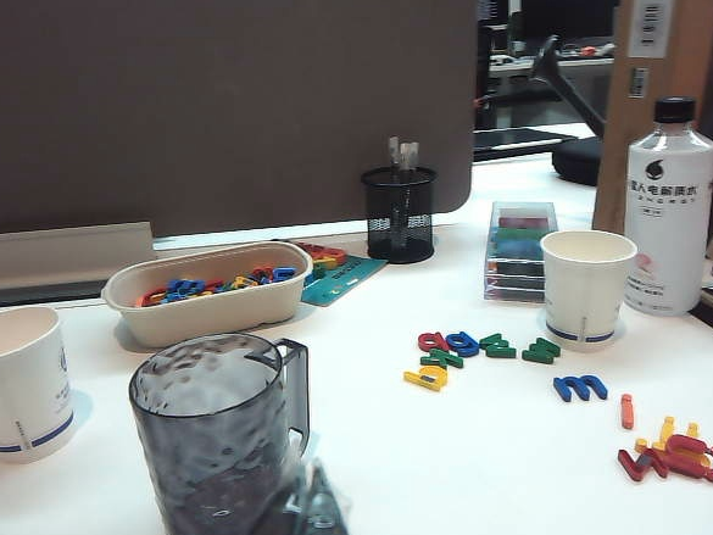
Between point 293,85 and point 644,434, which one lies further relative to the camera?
point 293,85

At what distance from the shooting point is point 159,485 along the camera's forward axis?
276 mm

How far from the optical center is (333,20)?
643 millimetres

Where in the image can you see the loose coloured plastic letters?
(485,352)

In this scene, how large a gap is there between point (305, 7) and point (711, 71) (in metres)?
0.426

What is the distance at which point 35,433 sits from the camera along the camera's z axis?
36.4cm

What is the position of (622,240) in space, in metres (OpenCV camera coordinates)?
(0.218, -0.022, 0.456)

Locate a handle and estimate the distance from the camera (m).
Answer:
(297, 389), 0.336 m

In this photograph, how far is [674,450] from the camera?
1.124 ft

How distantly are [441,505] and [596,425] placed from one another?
0.129 metres

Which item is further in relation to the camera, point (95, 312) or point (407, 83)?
point (407, 83)

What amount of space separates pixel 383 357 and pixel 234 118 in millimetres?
368

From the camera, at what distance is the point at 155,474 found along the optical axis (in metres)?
0.273

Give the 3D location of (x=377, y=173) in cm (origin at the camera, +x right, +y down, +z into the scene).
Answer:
(2.6, -11.6, 68.2)

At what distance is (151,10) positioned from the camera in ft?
2.007

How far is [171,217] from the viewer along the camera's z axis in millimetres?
708

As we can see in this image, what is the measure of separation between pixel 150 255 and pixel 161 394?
41.1 cm

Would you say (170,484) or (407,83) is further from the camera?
(407,83)

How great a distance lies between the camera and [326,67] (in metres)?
0.662
